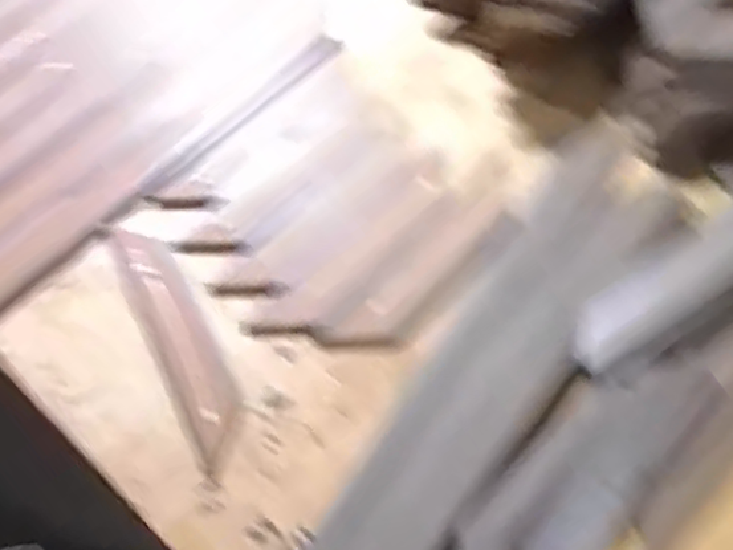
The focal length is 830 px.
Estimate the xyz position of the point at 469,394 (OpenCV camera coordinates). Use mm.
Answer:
(75, 87, 613)

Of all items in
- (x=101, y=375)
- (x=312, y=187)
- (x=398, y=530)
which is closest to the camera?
(x=398, y=530)

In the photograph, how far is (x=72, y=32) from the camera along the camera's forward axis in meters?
0.758

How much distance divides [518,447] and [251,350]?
0.690ft

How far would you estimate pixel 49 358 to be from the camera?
0.629 m

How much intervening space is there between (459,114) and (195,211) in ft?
0.799

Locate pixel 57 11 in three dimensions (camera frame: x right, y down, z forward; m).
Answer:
(-0.288, -0.246, 0.769)

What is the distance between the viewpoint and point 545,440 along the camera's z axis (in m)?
0.581

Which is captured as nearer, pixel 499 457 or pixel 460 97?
pixel 499 457

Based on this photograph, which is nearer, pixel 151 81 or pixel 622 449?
pixel 622 449

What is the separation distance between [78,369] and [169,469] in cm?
10.9

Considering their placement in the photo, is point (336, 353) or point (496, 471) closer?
point (496, 471)

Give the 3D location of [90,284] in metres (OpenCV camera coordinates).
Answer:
(-0.223, 0.007, 0.661)

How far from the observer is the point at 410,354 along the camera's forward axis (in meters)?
0.640

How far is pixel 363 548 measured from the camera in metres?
0.560

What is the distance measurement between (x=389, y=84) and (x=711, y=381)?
1.173ft

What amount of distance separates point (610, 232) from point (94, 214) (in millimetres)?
416

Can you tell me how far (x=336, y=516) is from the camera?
0.580 metres

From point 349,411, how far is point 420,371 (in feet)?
0.203

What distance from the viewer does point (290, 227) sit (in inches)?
26.58

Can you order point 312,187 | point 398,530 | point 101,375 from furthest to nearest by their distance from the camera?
point 312,187, point 101,375, point 398,530

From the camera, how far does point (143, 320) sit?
2.123 feet

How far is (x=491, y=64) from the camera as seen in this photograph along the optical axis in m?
0.775
